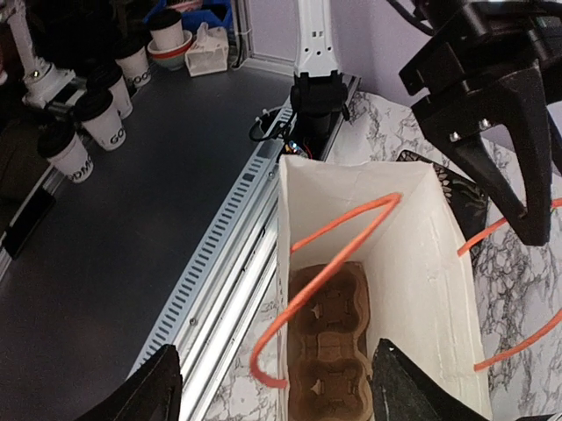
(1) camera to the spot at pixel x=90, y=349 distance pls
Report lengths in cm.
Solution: 37.9 cm
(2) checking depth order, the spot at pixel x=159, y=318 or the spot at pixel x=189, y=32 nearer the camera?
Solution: the spot at pixel x=159, y=318
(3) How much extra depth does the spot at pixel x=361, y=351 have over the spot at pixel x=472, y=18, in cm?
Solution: 24.5 cm
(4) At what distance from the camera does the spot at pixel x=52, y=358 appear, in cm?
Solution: 36.8 cm
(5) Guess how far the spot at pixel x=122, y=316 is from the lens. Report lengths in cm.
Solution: 40.9 cm
